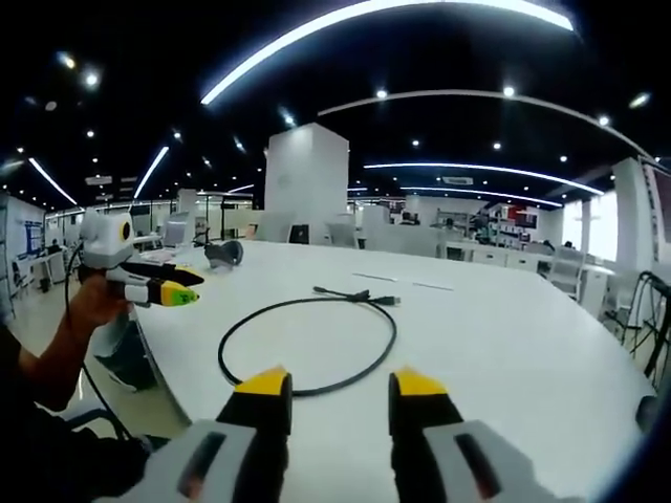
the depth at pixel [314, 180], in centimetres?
Roughly 307.8 centimetres

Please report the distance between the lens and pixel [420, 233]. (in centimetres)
Roughly 125.7 centimetres

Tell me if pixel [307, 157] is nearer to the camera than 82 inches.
No

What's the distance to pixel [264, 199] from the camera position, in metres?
Roughly 3.538 metres

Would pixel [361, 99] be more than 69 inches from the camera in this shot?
Yes

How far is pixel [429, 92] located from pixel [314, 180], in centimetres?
Roughly 207.5 centimetres

